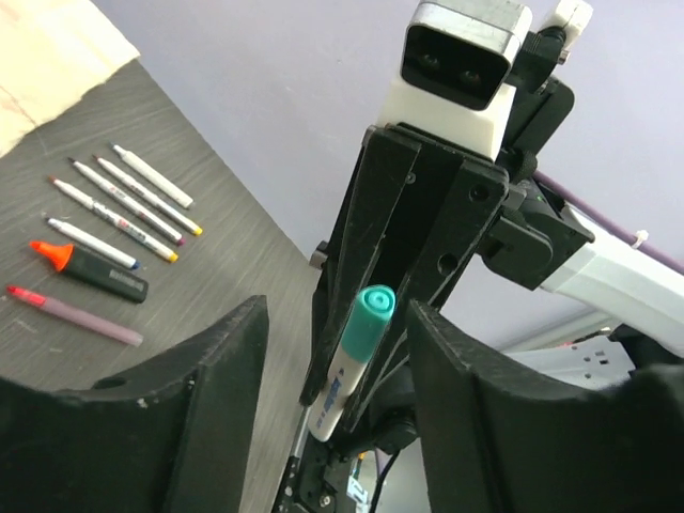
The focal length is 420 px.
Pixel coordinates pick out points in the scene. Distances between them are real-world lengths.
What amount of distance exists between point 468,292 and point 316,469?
1.359 feet

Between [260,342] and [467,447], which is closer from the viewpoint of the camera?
[467,447]

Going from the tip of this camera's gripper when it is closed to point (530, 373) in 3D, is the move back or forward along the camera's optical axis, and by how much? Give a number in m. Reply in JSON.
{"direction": "back", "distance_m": 0.067}

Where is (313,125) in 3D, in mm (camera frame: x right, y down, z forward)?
(-43, -199, 631)

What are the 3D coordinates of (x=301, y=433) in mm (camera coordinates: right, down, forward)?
(-45, 198, 471)

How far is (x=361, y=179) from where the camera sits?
0.604ft

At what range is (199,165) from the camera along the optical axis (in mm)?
570

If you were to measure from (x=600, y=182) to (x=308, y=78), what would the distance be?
1.443 ft

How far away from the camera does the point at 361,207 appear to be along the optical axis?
185mm

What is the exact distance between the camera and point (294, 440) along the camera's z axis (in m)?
0.460

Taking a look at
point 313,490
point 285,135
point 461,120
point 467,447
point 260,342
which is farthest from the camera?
point 285,135

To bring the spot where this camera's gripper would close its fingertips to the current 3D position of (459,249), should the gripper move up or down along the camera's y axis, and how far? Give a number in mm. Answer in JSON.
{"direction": "up", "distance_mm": 21}

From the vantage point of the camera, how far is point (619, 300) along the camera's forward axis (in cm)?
32.3

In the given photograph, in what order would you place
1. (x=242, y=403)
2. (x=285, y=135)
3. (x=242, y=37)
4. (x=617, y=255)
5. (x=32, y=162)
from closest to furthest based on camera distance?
(x=242, y=403)
(x=617, y=255)
(x=32, y=162)
(x=242, y=37)
(x=285, y=135)

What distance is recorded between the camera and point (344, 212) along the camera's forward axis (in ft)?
0.736

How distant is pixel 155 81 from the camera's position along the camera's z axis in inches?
22.80

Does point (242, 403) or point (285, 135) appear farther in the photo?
point (285, 135)

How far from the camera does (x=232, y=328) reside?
0.354 ft

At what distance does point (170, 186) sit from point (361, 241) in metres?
0.373

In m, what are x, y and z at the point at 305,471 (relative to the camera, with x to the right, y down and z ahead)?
(-0.039, 0.226, 0.440)

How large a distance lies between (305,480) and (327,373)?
0.326 metres

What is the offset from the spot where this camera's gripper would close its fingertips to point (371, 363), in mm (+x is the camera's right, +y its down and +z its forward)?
(14, 26, 21)

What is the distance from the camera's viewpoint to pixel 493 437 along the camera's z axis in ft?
0.217

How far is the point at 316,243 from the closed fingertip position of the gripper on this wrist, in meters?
0.585

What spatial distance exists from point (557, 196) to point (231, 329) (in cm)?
29.8

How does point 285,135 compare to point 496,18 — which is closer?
point 496,18
